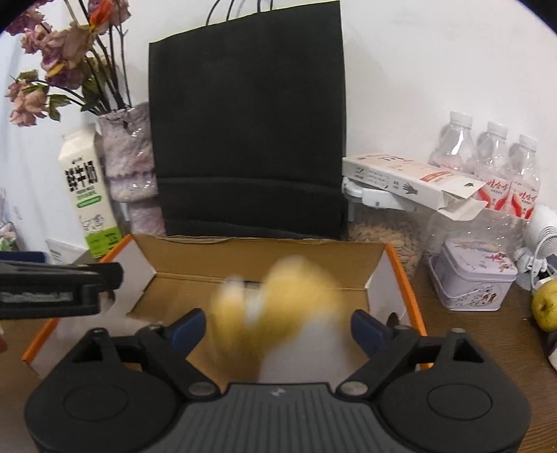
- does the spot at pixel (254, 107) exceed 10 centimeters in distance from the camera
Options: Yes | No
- Yes
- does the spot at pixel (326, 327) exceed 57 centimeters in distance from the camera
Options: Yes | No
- No
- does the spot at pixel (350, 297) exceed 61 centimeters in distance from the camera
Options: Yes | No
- No
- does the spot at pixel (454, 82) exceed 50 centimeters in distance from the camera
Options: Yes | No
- No
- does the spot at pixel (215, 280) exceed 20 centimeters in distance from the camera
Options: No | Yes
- Yes
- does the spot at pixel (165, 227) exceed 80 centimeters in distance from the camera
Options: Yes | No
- No
